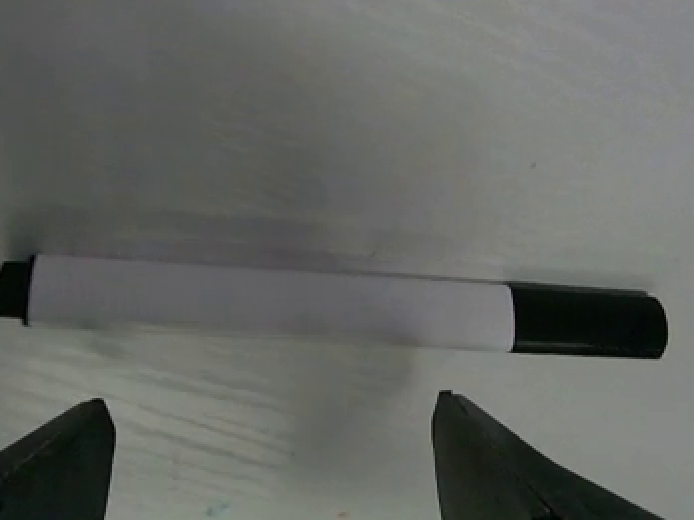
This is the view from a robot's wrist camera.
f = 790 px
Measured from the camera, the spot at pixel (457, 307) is 15 centimetres away.
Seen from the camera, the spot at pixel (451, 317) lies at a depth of 15 centimetres.
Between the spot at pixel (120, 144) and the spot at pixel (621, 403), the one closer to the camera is the spot at pixel (120, 144).
